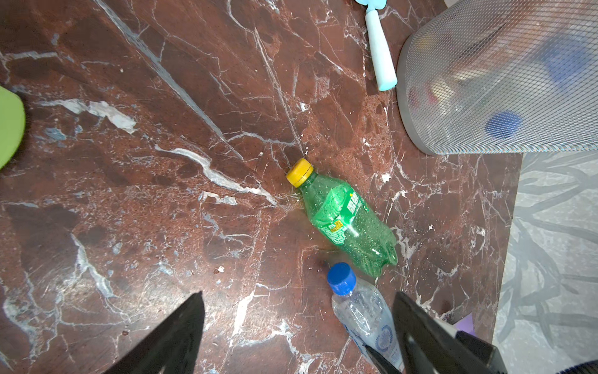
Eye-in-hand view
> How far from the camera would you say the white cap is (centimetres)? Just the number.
Not in the image
